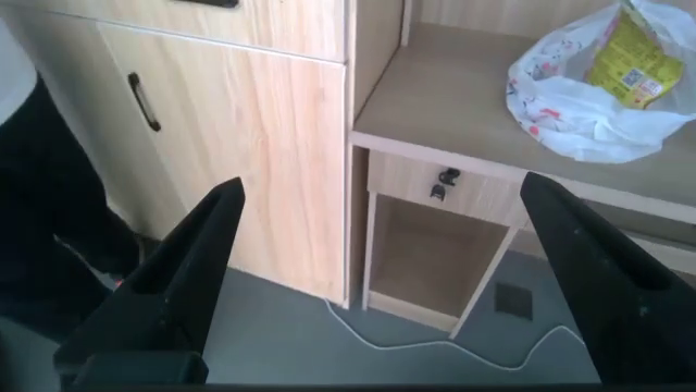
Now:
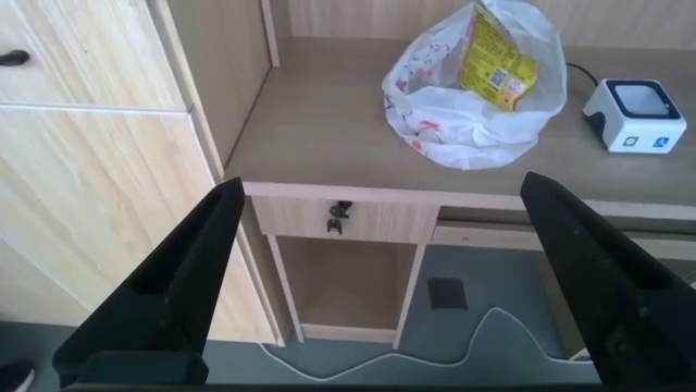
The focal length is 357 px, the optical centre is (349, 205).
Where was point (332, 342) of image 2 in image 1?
[392, 317]
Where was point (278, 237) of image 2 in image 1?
[379, 197]
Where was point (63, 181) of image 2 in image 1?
[222, 111]
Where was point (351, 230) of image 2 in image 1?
[452, 200]
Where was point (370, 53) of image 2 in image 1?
[493, 46]
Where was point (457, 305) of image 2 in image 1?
[522, 314]
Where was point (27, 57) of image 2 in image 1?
[237, 1]
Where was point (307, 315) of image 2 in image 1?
[376, 284]
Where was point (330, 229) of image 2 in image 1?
[433, 194]
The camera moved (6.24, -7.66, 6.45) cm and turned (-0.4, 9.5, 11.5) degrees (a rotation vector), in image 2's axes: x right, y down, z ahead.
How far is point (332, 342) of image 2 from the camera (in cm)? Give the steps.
In image 1: (392, 317)
Lens distortion: small
With the camera's turn undone = (392, 317) rotated by (0.4, -9.5, -11.5) degrees = (354, 308)
Parallax in y = 308 - 342 = -34 px
Pixels from centre = 308 - 205 = 103 px
Depth = (focal length * move down - pixels from centre * move ahead) / parallax = (357 * (-7.66) - 103 * 6.45) / (-34) = (-2734.62 - 664.35) / (-34) = -3398.97 / (-34) = 100.0 cm
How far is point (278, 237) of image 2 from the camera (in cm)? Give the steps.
In image 1: (379, 197)
Lens distortion: small
With the camera's turn undone = (379, 197) rotated by (0.4, -9.5, -11.5) degrees = (318, 195)
Parallax in y = 195 - 237 = -42 px
Pixels from centre = 195 - 205 = -10 px
Depth = (focal length * move down - pixels from centre * move ahead) / parallax = (357 * (-7.66) - (-10) * 6.45) / (-42) = (-2734.62 - (-64.5)) / (-42) = -2670.12 / (-42) = 63.6 cm
